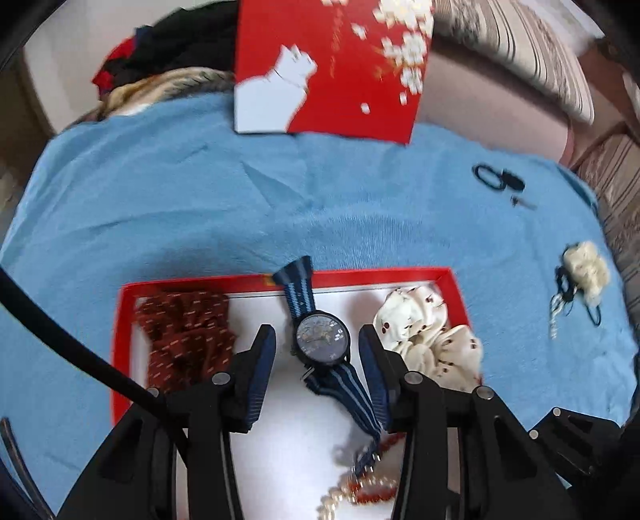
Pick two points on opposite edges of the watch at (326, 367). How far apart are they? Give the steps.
Physical size ≈ 3.3 cm
Edge pixels: (304, 377), (350, 357)
Apparent size = √((350 - 304)² + (377 - 357)²) = 50 px
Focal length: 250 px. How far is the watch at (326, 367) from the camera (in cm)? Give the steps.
Depth = focal length × physical size / apparent size = 250 × 3.3 / 50 = 16.5 cm
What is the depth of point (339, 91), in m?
0.239
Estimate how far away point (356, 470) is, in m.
0.112
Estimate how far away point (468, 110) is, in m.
0.324
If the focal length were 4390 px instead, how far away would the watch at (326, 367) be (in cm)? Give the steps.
Depth = focal length × physical size / apparent size = 4390 × 3.3 / 50 = 289.7 cm
